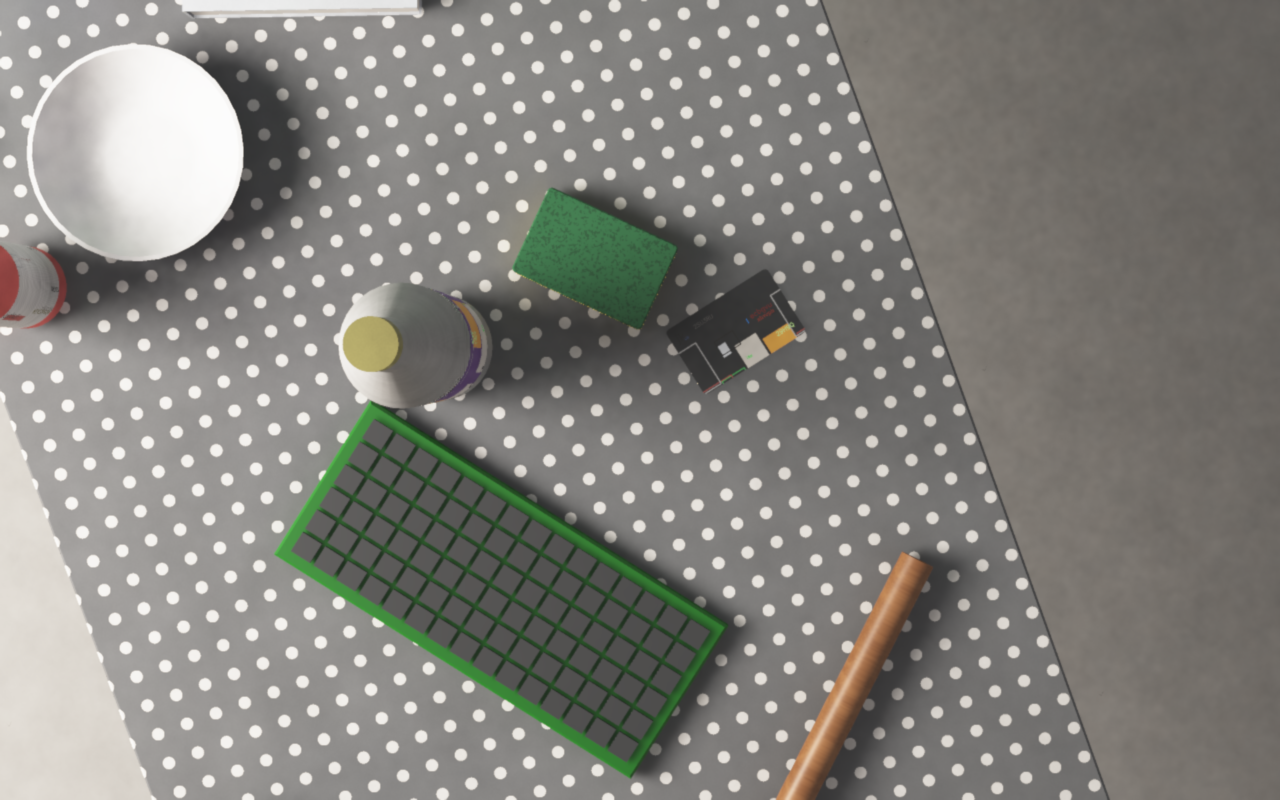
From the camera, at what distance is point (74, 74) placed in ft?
3.73

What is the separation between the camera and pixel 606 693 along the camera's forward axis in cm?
116.5

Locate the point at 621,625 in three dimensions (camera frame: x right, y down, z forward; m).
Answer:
(-0.013, 0.160, 1.167)

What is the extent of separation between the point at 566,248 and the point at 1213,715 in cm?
109.9

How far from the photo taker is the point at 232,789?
1184 mm

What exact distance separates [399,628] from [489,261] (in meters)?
0.27

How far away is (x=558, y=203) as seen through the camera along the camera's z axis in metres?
1.15

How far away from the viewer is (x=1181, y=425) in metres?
1.85

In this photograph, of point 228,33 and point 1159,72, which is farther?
point 1159,72

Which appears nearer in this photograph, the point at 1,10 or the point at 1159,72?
the point at 1,10

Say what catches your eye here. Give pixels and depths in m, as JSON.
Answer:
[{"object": "bottle", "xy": [413, 346], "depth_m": 0.929}, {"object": "sponge", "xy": [594, 258], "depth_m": 1.149}]

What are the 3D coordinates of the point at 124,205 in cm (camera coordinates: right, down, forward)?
(-36.8, -13.9, 116.9)

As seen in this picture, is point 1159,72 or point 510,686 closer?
point 510,686

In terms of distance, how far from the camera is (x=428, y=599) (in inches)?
45.81

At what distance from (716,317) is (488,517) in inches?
8.51

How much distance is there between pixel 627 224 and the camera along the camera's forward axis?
114.8 cm

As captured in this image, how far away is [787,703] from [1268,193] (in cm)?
99.9

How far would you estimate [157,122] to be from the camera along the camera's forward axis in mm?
1168
